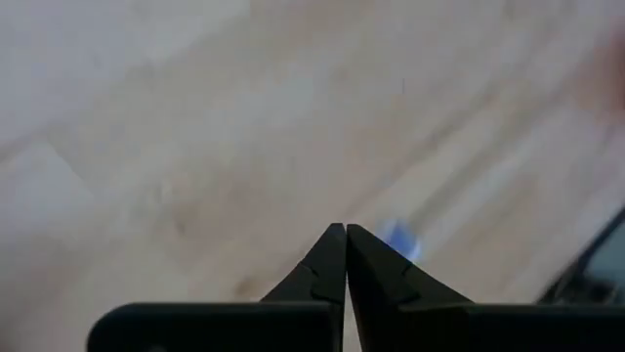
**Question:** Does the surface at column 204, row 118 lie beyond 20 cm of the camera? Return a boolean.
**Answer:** true

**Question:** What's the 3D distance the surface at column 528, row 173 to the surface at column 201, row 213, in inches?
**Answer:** 13.6 in

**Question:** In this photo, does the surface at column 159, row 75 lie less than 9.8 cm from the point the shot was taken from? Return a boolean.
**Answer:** false

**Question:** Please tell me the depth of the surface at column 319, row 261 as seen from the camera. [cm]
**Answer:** 7.6 cm

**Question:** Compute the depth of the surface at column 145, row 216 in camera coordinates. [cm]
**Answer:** 24.1 cm

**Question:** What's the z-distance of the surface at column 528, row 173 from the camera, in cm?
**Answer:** 35.2 cm

